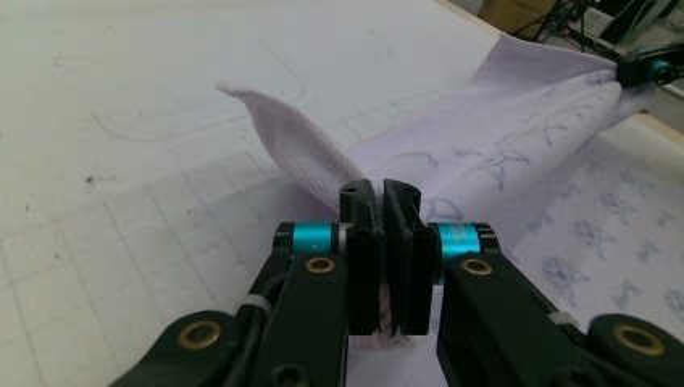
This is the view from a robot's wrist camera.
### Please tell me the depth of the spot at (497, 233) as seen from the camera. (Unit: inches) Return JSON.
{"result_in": 8.5}

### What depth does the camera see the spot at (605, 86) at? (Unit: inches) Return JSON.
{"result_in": 10.6}

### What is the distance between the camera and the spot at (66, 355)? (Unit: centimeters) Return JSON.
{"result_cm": 12.4}

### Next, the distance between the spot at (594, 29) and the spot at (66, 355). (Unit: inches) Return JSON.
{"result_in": 141.5}

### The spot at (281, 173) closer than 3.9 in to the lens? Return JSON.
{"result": false}

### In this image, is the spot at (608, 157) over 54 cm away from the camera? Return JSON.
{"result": false}

